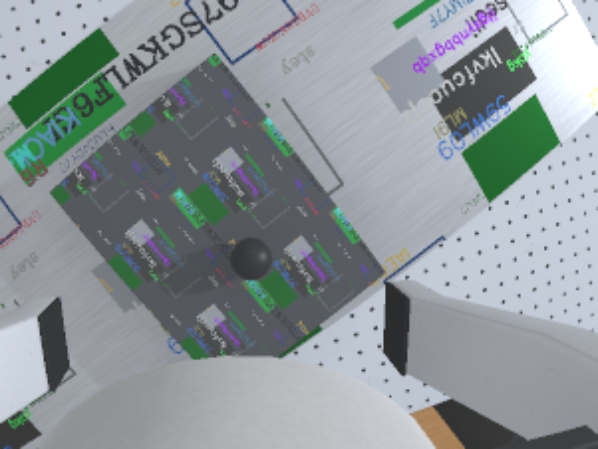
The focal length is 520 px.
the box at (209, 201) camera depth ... 12.2 in
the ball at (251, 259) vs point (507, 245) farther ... point (507, 245)
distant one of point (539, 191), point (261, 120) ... point (539, 191)
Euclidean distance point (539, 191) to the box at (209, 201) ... 10.4 in
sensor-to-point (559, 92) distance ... 15.0 in
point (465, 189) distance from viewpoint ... 14.9 in
